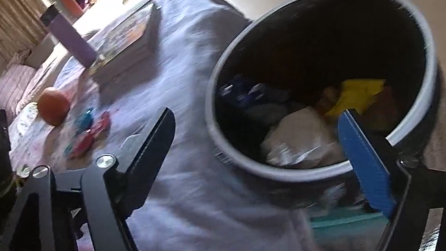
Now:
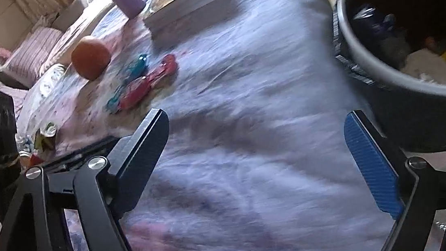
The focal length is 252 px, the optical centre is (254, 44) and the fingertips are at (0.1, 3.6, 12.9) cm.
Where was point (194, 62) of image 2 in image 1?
[121, 120]
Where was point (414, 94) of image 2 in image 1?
[253, 176]
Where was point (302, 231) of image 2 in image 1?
out of view
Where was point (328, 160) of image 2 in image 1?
[192, 208]
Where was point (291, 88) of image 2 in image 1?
[174, 150]
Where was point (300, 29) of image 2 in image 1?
[187, 98]
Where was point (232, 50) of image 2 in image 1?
[143, 113]
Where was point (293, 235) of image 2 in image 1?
out of view
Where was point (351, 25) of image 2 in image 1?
[215, 101]
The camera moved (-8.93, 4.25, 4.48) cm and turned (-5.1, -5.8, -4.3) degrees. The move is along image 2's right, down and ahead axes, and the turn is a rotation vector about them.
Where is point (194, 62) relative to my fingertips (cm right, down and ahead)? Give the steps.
In image 1: (121, 120)
Lens distortion: too large to triangulate
Depth: about 28.3 cm
Right of the camera = (x - centre x) * depth / focal length = (194 - 254) * 28.3 / 252 = -6.7 cm
Down from the camera = (y - centre y) * depth / focal length = (62 - 44) * 28.3 / 252 = 2.0 cm
Offset = (right, down, depth) - fingertips = (-6.7, 2.0, 28.3) - (0.1, 3.6, 12.9) = (-6.8, -1.6, 15.4) cm
Between the fingers? no
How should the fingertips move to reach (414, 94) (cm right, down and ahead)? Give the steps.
In image 1: (253, 176)
Lens distortion: too large to triangulate
Depth: about 12.2 cm
Right of the camera: about 9.3 cm
Down from the camera: about 2.9 cm
Offset = (right, down, depth) - fingertips = (9.3, 2.9, 12.2) - (0.1, 3.6, 12.9) = (9.2, -0.7, -0.7) cm
Between the fingers? no
